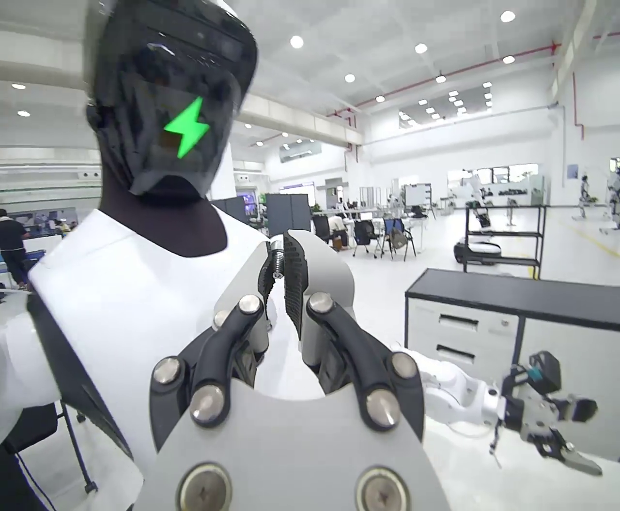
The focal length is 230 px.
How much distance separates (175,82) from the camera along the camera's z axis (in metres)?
0.22

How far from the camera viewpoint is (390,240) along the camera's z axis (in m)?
3.82

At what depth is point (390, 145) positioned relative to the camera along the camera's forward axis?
6.85 meters

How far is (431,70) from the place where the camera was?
5.21 metres

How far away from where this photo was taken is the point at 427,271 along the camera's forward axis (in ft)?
3.58

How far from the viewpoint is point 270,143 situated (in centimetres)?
659.0

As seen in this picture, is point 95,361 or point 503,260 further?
point 503,260

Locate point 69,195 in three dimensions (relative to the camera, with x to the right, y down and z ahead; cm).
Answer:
(-472.0, -111.2, 467.2)

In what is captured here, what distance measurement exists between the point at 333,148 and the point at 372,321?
5.85 metres

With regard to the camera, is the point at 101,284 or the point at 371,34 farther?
the point at 371,34

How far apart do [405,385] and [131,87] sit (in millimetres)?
304

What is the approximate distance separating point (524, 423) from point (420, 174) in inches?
286.64

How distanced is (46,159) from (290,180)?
5.36 m

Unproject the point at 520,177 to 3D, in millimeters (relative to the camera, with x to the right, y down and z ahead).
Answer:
(5204, -1660, 5012)

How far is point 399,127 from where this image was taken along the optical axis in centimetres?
658.3

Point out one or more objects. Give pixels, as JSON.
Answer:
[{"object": "small silver metal bolt", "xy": [276, 263]}]

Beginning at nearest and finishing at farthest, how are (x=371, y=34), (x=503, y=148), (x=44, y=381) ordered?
(x=44, y=381) → (x=371, y=34) → (x=503, y=148)

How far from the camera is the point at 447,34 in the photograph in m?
4.19
